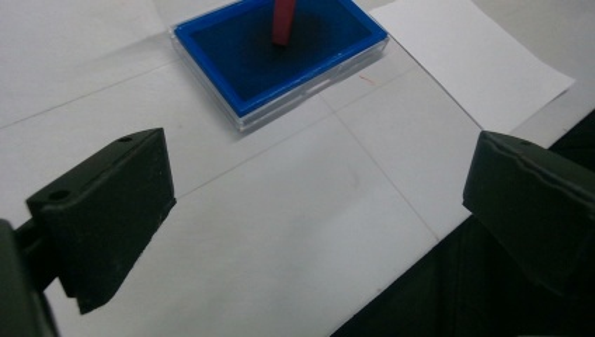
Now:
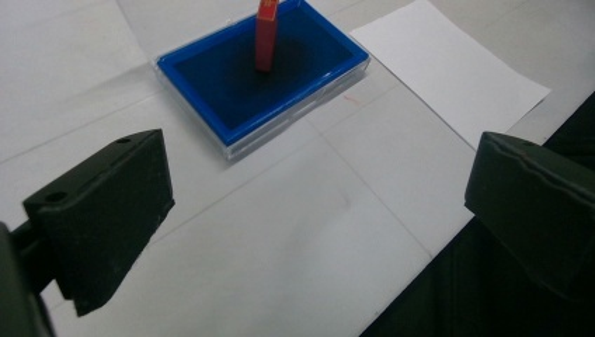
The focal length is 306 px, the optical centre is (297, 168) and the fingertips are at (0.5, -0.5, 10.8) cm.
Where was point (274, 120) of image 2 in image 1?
[287, 94]
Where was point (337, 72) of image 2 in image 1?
[354, 50]
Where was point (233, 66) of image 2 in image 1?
[250, 39]
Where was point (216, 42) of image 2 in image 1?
[234, 13]
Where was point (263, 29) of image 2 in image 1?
[282, 2]
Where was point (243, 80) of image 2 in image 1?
[259, 53]
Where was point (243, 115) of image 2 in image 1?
[257, 88]
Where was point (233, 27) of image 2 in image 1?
out of view
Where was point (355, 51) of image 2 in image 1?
[374, 29]
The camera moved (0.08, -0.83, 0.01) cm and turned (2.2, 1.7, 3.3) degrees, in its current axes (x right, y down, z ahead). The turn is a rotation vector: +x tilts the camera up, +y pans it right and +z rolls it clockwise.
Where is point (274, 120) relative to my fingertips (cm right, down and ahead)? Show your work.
Match in image 1: (287, 94)
Lens distortion: small
Corrected for the turn = (287, 94) rotated by (-2.2, -1.7, -3.3) degrees = (274, 107)
Disparity in y = 107 - 120 = -13 px
Pixels from centre = 107 - 168 = -61 px
Depth = (focal length * move down - pixels from centre * move ahead) / disparity = (306 * (-0.83) - (-61) * 0.01) / (-13) = (-253.98 - (-0.61)) / (-13) = -253.37 / (-13) = 19.5 cm
Right of the camera = (x - centre x) * depth / focal length = (274 - 297) * 19.5 / 306 = -1.5 cm
Down from the camera = (y - centre y) * depth / focal length = (120 - 168) * 19.5 / 306 = -3.1 cm
Offset = (right, down, depth) - fingertips = (-1.5, -3.1, 19.5) - (0.5, -0.5, 10.8) = (-2.0, -2.6, 8.7) cm
Between the fingers? no
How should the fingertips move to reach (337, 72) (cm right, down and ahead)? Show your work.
Match in image 1: (354, 50)
Lens distortion: small
Corrected for the turn = (354, 50) rotated by (-2.2, -1.7, -3.3) degrees = (338, 61)
Disparity in y = 61 - 72 = -11 px
Pixels from centre = 61 - 168 = -107 px
Depth = (focal length * move down - pixels from centre * move ahead) / disparity = (306 * (-0.83) - (-107) * 0.01) / (-11) = (-253.98 - (-1.07)) / (-11) = -252.91 / (-11) = 23.0 cm
Right of the camera = (x - centre x) * depth / focal length = (337 - 297) * 23.0 / 306 = 3.0 cm
Down from the camera = (y - centre y) * depth / focal length = (72 - 168) * 23.0 / 306 = -7.2 cm
Offset = (right, down, depth) - fingertips = (3.0, -7.2, 23.0) - (0.5, -0.5, 10.8) = (2.5, -6.7, 12.2) cm
Between the fingers? no
